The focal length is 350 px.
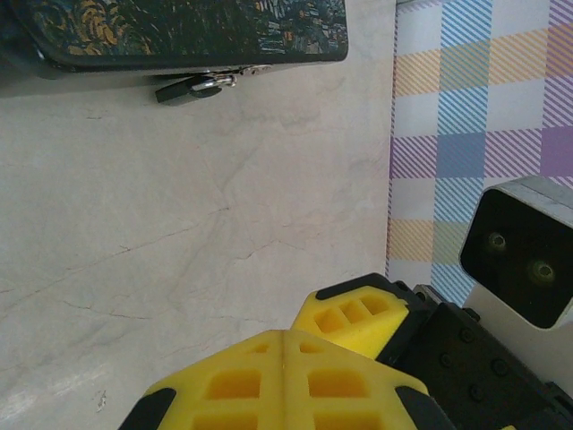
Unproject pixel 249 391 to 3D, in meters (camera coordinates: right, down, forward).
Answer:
(-0.007, 0.036, 0.071)

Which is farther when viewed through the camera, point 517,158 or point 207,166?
point 517,158

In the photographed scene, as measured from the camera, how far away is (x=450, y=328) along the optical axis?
151 millimetres

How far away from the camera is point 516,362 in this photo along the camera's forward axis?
0.444 feet

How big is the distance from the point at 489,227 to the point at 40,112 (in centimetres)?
21.2

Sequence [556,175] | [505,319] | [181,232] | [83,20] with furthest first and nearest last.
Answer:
[556,175]
[181,232]
[505,319]
[83,20]

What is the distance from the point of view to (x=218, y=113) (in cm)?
28.1

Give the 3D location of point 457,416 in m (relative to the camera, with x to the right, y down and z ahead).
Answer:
(0.073, 0.083, 0.144)

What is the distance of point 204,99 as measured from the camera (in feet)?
0.88

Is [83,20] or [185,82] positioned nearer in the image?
[83,20]

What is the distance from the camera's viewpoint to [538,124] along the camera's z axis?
0.63 metres

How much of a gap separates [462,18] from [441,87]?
5.27 inches

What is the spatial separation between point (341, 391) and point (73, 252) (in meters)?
0.17

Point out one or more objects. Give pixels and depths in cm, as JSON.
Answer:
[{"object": "small padlock", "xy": [193, 87], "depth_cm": 20.8}]

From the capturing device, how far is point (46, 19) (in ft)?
0.32

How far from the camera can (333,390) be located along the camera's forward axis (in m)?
0.07

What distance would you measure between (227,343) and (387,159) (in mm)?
505

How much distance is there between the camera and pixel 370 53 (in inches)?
22.60
